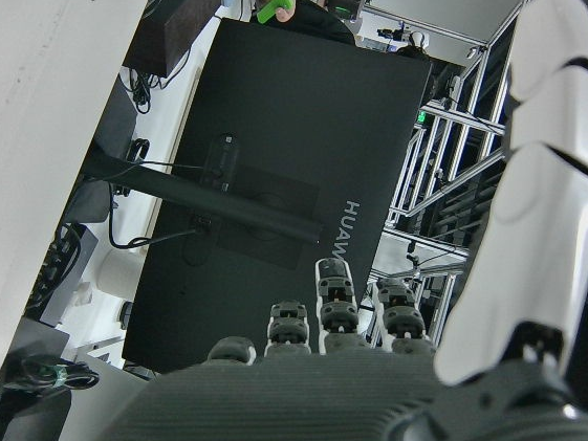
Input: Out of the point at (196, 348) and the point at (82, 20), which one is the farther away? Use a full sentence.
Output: In terms of distance to the camera, between the point at (196, 348) and the point at (82, 20) the larger belongs to the point at (196, 348).
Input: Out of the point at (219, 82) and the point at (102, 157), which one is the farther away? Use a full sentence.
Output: In terms of distance to the camera, between the point at (219, 82) and the point at (102, 157) the larger belongs to the point at (219, 82).
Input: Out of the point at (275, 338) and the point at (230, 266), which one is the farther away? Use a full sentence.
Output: In terms of distance to the camera, between the point at (275, 338) and the point at (230, 266) the larger belongs to the point at (230, 266).
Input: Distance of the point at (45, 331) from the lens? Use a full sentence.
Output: The image puts the point at (45, 331) at a depth of 24.9 inches.
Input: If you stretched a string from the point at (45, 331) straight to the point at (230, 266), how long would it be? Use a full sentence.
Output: The distance from the point at (45, 331) to the point at (230, 266) is 9.9 inches.
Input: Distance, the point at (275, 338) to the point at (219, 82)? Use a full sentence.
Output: Taking depth into account, the point at (275, 338) and the point at (219, 82) are 22.5 inches apart.
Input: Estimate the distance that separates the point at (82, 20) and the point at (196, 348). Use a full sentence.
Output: The actual distance between the point at (82, 20) and the point at (196, 348) is close to 17.9 inches.
